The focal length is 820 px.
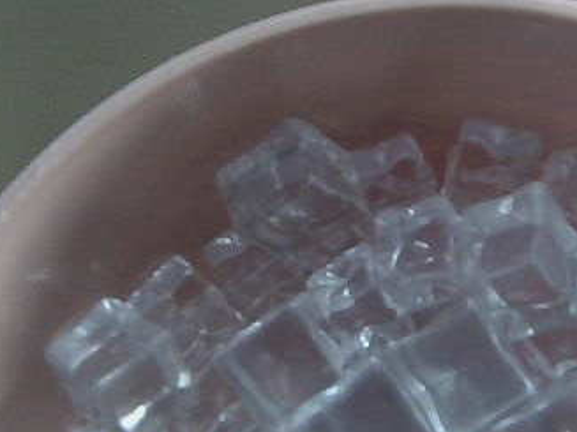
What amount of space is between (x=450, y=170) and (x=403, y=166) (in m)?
0.011

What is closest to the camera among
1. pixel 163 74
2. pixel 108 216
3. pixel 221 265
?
pixel 163 74

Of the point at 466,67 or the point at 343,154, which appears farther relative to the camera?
the point at 343,154

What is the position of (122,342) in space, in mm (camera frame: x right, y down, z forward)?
(-37, 28, 185)

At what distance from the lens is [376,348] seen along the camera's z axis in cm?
17.4

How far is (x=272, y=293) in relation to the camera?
0.192 metres

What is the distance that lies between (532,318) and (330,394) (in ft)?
0.148

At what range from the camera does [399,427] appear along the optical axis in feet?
0.548

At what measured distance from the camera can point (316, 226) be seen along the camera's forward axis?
184mm

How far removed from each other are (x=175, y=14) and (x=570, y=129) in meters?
0.136

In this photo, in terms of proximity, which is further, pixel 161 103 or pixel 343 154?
pixel 343 154

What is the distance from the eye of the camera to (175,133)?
160mm

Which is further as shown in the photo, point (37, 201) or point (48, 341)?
point (48, 341)

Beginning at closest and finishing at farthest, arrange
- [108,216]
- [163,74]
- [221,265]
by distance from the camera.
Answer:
1. [163,74]
2. [108,216]
3. [221,265]

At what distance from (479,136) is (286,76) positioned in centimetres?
5.1

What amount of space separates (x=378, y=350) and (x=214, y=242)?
1.92 inches

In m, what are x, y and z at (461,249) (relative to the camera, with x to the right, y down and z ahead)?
(0.037, 0.007, 0.172)

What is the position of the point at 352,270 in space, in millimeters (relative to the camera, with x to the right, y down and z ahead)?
(14, 12, 181)

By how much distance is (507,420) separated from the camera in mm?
163

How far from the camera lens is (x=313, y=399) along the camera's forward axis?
0.571 feet

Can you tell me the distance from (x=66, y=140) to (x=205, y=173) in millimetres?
41

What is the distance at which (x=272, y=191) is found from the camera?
18.2 cm

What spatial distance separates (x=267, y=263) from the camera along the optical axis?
7.44 inches
